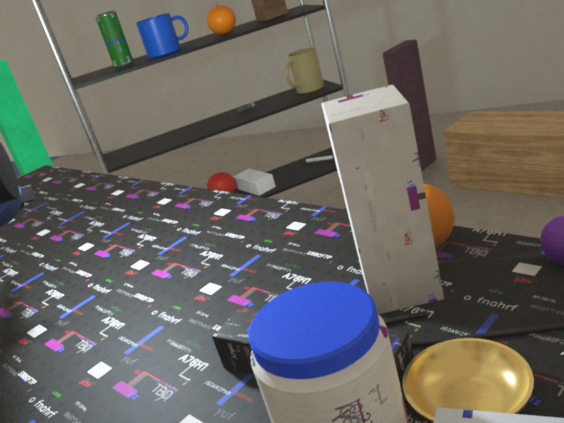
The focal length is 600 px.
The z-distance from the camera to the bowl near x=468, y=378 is 471 mm.
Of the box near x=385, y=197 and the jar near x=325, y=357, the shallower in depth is the jar.
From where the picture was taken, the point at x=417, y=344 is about 523 mm away.
